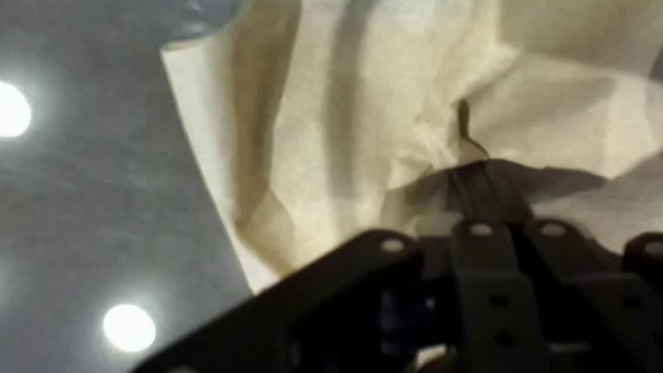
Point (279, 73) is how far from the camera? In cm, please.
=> About 16.5 cm
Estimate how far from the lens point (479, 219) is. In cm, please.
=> About 13.1 cm
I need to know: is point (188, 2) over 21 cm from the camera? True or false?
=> False
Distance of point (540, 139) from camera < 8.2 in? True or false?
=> True
